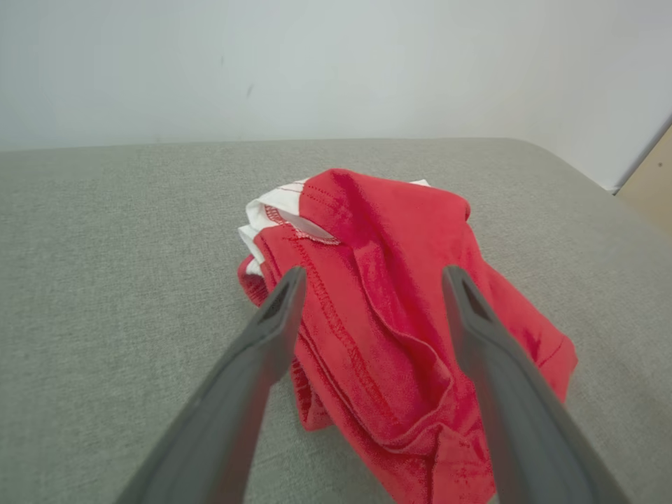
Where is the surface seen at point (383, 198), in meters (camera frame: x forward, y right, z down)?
(0.182, 0.027, -0.029)

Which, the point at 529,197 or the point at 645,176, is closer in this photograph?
the point at 529,197

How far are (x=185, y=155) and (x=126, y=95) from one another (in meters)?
0.177

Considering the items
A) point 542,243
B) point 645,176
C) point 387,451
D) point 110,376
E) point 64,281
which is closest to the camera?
point 387,451

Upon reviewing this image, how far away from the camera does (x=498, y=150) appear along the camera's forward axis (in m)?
0.510

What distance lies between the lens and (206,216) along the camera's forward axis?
10.29 inches

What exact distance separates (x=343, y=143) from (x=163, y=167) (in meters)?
0.196

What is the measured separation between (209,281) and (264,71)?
368 mm

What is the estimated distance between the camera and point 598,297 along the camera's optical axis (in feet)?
0.920

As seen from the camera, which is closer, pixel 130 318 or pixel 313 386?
pixel 313 386

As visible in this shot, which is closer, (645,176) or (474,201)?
(474,201)

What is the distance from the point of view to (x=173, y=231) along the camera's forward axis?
24.4 centimetres

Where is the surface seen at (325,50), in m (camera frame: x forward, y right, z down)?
(0.484, -0.013, -0.281)

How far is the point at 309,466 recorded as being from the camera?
0.155 meters

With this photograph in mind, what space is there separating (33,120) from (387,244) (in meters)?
0.468

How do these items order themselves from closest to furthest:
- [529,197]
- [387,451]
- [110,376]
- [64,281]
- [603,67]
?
1. [387,451]
2. [110,376]
3. [64,281]
4. [529,197]
5. [603,67]

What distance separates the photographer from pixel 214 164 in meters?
0.328

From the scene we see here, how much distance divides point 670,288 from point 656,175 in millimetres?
947

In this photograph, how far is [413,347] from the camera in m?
0.144

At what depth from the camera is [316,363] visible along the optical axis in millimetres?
141

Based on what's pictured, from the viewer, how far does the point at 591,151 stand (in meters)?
0.874

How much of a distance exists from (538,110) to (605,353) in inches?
25.76

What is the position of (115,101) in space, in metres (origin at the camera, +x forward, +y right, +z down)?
(0.434, -0.262, -0.181)
